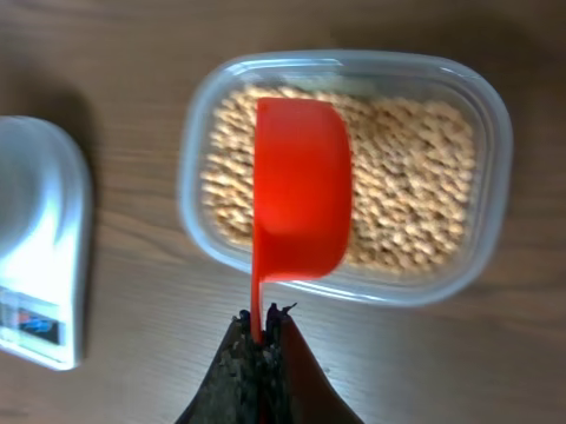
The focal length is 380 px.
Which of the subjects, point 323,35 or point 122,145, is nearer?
point 323,35

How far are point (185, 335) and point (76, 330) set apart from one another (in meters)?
0.11

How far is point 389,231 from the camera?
20.8cm

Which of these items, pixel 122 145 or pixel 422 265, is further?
pixel 122 145

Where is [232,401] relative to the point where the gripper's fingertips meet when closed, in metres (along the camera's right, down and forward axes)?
(0.000, -0.002, -0.031)

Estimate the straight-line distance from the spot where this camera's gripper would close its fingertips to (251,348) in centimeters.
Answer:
1.5

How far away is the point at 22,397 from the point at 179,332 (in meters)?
0.21

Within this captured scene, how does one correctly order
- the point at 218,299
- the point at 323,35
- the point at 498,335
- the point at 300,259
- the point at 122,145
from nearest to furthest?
1. the point at 300,259
2. the point at 498,335
3. the point at 323,35
4. the point at 218,299
5. the point at 122,145

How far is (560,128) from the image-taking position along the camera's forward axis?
0.23m

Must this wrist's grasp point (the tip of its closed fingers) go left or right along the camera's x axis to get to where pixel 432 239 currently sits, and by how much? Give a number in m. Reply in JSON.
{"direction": "right", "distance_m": 0.082}

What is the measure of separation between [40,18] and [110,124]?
0.472ft

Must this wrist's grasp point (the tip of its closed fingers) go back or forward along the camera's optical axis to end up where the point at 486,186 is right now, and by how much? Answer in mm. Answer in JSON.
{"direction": "forward", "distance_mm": 84}

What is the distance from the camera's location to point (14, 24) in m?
0.36

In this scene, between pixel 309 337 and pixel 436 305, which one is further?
pixel 309 337

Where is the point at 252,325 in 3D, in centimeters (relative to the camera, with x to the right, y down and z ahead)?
(-0.7, 2.6, 8.9)

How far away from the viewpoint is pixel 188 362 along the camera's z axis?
0.30 metres

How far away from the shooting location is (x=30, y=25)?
0.36m

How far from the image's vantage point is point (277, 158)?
0.11 metres

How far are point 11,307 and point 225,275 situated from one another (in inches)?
8.78

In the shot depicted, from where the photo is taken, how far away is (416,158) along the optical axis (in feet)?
0.67

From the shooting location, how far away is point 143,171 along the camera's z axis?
0.31 meters

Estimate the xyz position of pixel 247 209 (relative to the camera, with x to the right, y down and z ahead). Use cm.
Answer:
(-2.1, -0.2, 22.3)

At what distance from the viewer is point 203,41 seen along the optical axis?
0.972ft

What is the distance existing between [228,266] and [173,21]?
0.20 metres

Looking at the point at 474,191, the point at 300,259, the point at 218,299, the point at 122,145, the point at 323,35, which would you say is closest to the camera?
the point at 300,259

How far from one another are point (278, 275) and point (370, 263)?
0.357 feet

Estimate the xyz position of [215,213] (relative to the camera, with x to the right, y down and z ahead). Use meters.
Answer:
(-0.040, 0.001, 0.223)
